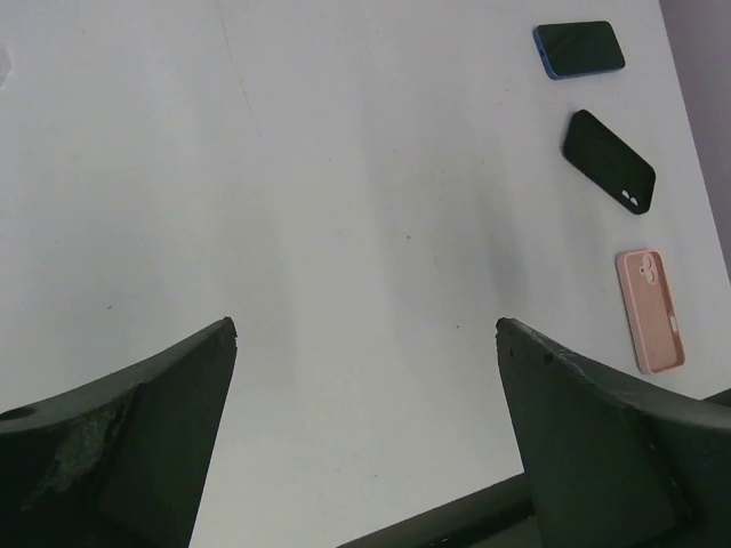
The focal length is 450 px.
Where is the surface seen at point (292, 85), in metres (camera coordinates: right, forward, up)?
(-0.070, 0.404, 0.175)

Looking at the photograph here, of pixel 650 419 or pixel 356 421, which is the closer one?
pixel 650 419

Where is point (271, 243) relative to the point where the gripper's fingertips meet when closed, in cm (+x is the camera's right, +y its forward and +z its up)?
(-8.0, 22.4, 4.6)

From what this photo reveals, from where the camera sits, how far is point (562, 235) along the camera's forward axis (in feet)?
1.692

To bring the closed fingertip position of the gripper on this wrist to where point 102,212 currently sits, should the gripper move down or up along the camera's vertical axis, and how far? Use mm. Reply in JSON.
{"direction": "up", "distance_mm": 65}

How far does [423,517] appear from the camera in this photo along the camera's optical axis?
1.283ft

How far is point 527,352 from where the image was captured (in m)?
0.120

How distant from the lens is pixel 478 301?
45.1cm

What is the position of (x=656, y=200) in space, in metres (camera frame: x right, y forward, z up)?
(0.389, 0.599, 0.105)

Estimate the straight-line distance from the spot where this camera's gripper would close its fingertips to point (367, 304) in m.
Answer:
0.251

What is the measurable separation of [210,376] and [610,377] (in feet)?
0.334

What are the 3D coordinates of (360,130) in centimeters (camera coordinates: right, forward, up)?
(-0.9, 42.6, 14.0)

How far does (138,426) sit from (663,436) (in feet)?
0.302

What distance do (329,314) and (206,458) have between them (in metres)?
0.262

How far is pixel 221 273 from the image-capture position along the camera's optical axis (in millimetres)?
352

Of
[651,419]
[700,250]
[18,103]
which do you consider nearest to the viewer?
[651,419]

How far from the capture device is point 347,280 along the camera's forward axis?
0.396 metres

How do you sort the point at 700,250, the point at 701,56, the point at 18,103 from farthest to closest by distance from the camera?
the point at 701,56
the point at 700,250
the point at 18,103

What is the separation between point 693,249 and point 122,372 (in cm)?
72.9

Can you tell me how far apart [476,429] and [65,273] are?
36.8 cm

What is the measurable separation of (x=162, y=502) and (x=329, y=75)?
40.4 centimetres

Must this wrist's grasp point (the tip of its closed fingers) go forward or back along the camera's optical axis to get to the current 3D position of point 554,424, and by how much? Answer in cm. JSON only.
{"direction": "back", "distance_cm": 4.6}

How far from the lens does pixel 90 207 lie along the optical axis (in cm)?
32.2

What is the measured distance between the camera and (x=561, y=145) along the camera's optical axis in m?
0.540

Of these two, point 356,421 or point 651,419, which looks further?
point 356,421

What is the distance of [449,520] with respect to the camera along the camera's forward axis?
40.1 cm
